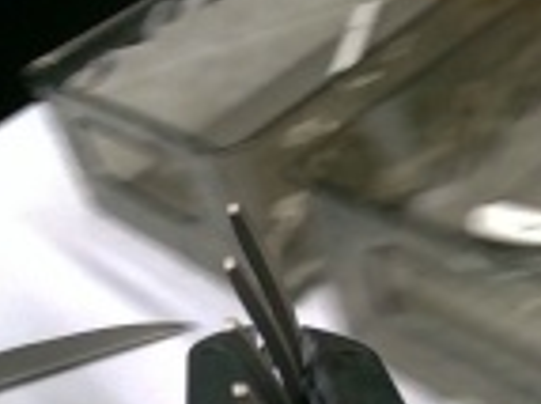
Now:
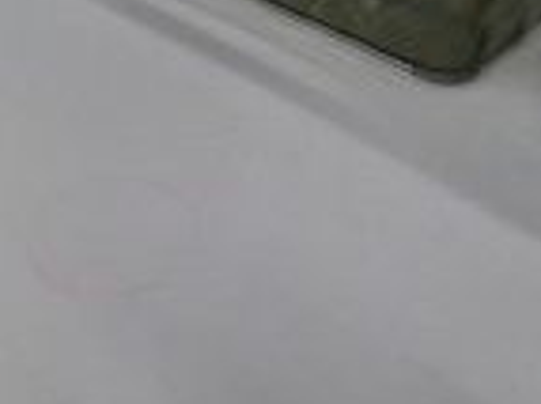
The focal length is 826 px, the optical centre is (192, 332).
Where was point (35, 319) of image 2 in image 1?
out of view
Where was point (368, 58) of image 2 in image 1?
out of view
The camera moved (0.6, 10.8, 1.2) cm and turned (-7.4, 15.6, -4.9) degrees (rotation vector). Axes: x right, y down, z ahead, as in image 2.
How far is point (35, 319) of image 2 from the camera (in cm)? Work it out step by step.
Same point in image 1: out of view, so can't triangulate
Estimated depth ~ 17.8 cm
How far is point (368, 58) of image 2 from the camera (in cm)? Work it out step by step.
Same point in image 1: out of view, so can't triangulate
Estimated depth ~ 23.1 cm
